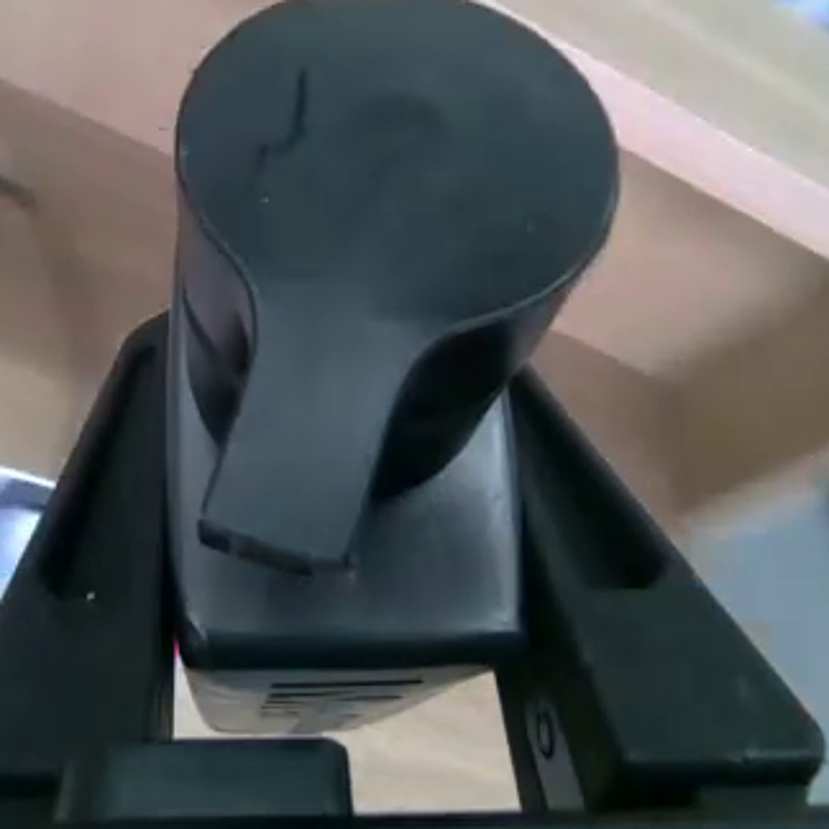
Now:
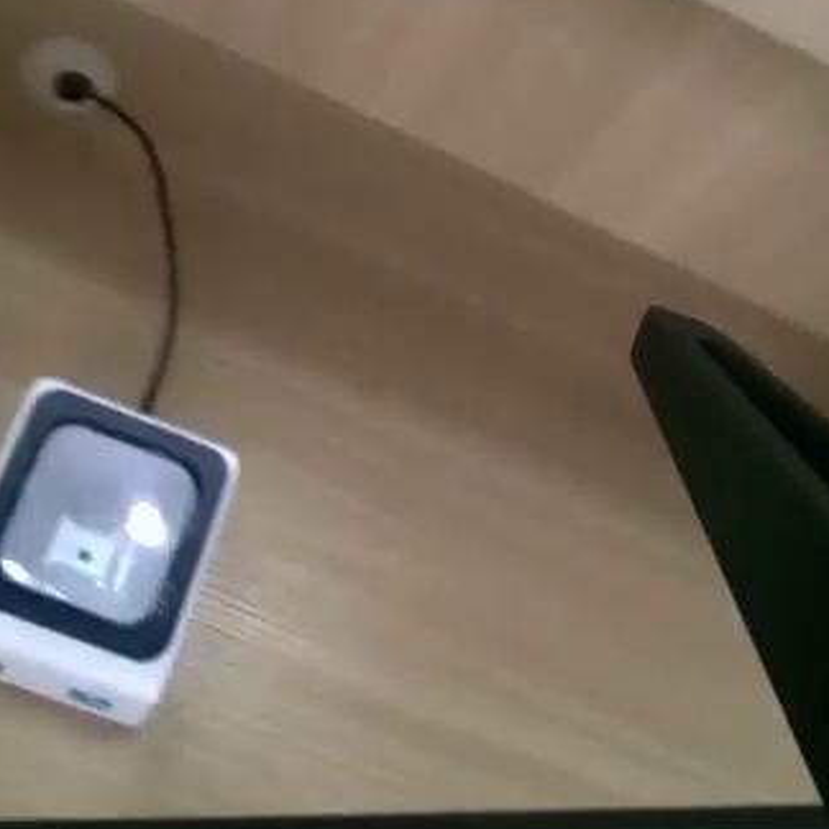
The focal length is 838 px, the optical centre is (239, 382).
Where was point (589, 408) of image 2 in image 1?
hidden
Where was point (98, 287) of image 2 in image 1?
[3, 365]
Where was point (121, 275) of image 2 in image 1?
[24, 351]
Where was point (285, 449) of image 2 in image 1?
hidden
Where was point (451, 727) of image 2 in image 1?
[373, 756]
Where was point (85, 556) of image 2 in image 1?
hidden
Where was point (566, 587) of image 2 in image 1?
hidden
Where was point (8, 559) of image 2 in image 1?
out of view
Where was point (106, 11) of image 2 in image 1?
out of view
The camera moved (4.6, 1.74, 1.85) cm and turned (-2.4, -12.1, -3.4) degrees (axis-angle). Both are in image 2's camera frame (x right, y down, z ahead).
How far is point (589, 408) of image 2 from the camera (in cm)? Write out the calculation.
In image 1: hidden, so can't triangulate
Depth ~ 51.2 cm
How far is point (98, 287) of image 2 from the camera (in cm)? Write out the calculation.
In image 1: (3, 365)
Lens distortion: small
Without the rotation = (3, 365) rotated by (2.4, 12.1, 3.4) degrees = (188, 323)
Disparity in x = 188 - 98 = 90 px
Pixels from centre = 188 - 239 = -51 px
Depth = (focal length * move right - pixels from centre * move ahead) / disparity = (838 * 4.6 - (-51) * 1.85) / 90 = (3854.8 - (-94.35)) / 90 = 3949.15 / 90 = 43.9 cm
